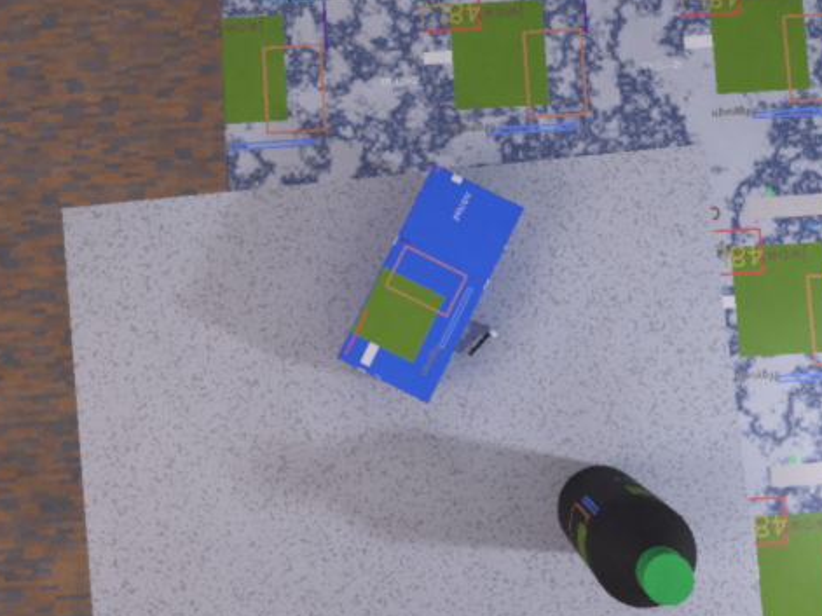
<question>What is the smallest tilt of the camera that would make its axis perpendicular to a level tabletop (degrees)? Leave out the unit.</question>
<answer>1</answer>
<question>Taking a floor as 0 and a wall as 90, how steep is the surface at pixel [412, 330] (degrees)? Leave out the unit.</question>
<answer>0</answer>
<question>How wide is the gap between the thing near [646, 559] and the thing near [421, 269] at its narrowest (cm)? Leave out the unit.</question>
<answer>13</answer>
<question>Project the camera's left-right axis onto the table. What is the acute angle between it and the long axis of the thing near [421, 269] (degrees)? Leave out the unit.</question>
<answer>64</answer>
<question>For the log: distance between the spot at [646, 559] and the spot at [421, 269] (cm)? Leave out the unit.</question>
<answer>23</answer>
